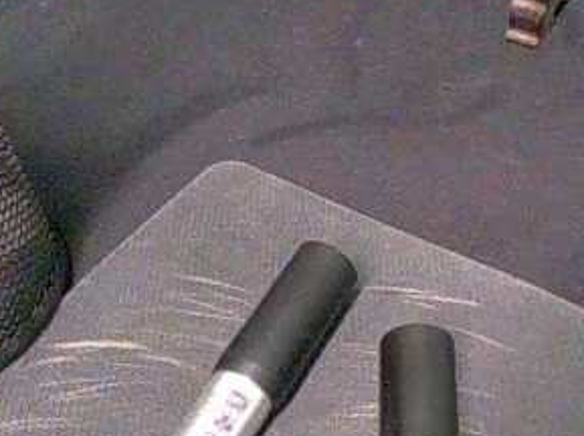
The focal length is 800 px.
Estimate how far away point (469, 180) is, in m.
0.261
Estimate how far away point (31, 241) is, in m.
0.214
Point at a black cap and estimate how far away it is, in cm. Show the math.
Location: (289, 325)
Edge pixels: (262, 299), (322, 340)
Size in the image = sqrt((322 - 262)^2 + (340 - 299)^2) = 73 px
True size ≈ 1.9 cm
Distance = focal length * true size / size in the image = 800 * 1.9 / 73 = 20.8 cm
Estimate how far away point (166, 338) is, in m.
0.220
